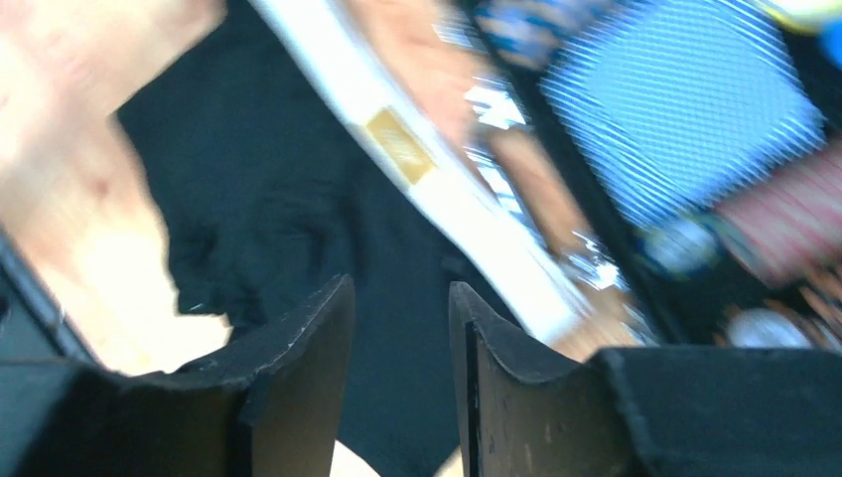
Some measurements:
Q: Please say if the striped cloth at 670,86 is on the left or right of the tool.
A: right
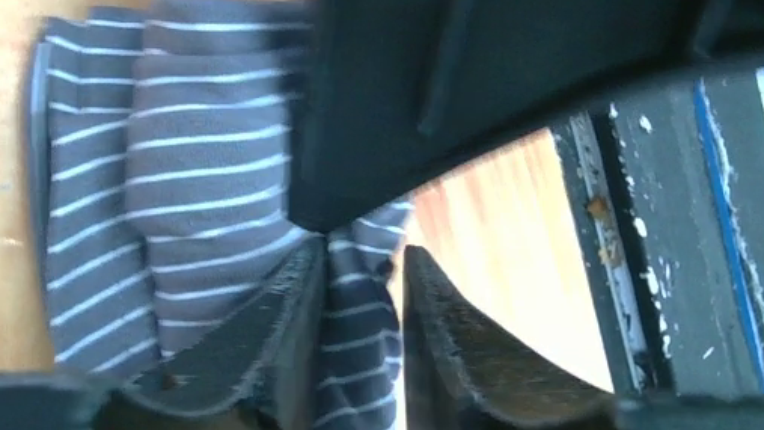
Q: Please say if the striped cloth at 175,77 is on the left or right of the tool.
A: left
